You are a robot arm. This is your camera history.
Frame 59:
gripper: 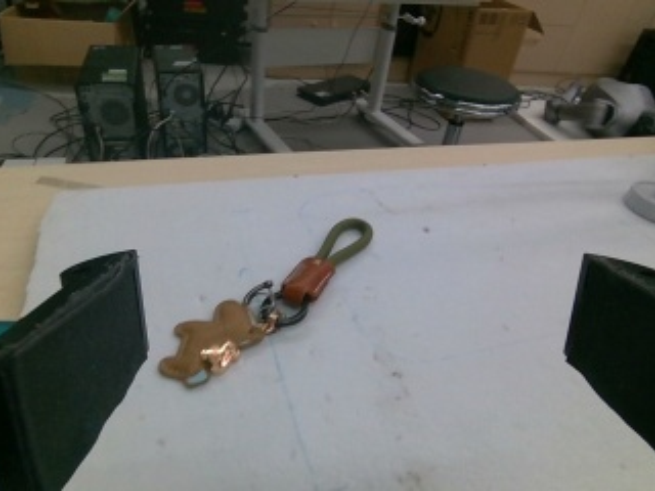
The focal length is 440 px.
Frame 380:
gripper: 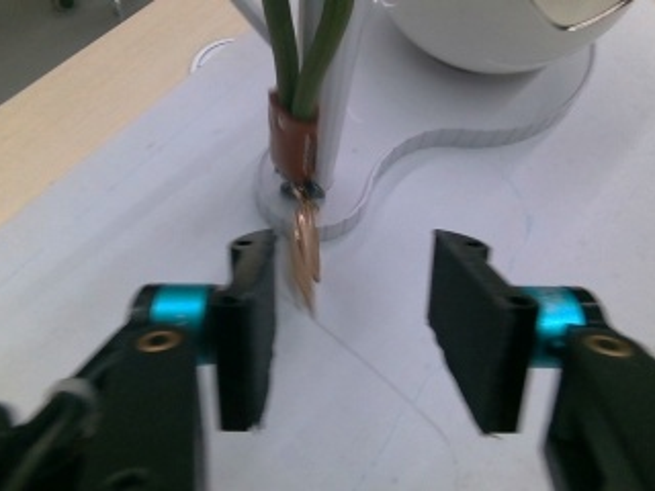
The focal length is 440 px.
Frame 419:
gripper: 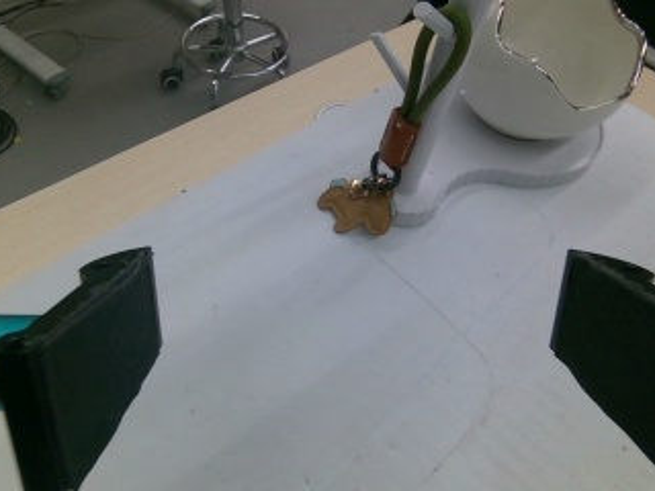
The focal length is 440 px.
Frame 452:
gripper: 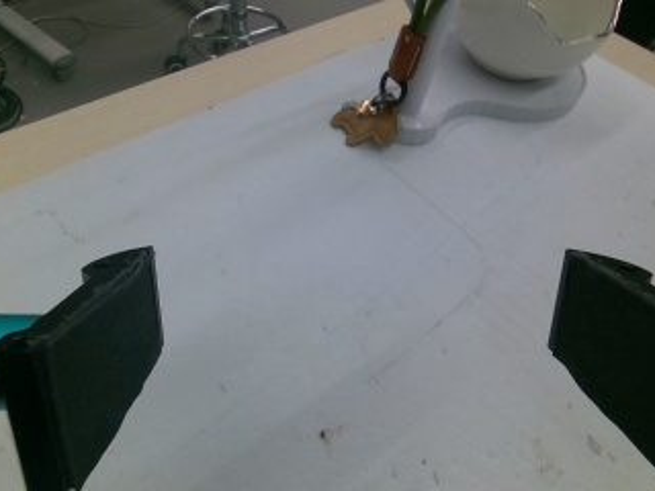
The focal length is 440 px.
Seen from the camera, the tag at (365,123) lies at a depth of 0.4 meters.
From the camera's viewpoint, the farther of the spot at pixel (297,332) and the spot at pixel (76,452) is the spot at pixel (297,332).
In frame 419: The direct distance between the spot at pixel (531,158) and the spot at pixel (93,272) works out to 0.4 meters.
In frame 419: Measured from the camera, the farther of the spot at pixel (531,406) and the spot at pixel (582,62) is the spot at pixel (582,62).
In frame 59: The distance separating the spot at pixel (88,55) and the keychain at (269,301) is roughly 1.5 meters.
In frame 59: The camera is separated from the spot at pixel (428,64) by 2.4 meters.
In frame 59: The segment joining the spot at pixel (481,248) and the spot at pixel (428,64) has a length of 2.4 meters.
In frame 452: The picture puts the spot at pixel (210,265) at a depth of 0.3 meters.
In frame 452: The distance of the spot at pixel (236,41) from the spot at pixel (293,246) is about 1.2 meters.
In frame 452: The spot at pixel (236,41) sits 1.3 meters from the camera.
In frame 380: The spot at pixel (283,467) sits 0.2 meters from the camera.
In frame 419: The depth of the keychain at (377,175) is 0.3 meters.
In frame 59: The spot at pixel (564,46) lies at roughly 2.8 meters from the camera.
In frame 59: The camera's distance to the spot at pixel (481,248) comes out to 0.3 meters.
